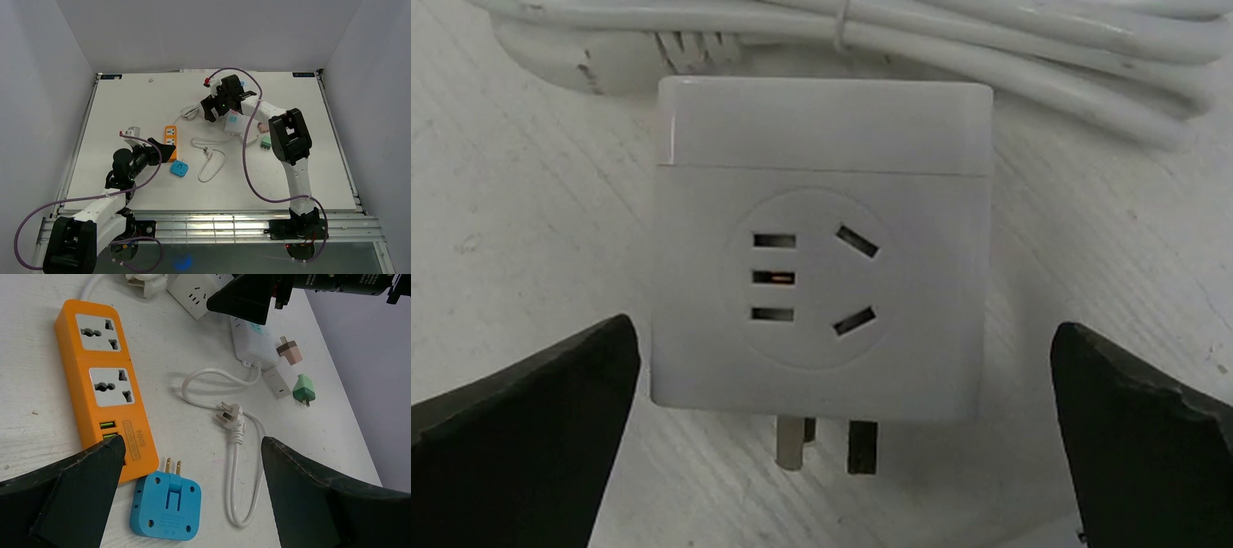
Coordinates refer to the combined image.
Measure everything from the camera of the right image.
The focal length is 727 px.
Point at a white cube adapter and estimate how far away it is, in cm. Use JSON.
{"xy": [818, 255], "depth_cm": 12.3}
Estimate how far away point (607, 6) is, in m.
0.145
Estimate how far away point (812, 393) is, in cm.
12.5
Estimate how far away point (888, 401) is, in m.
0.124
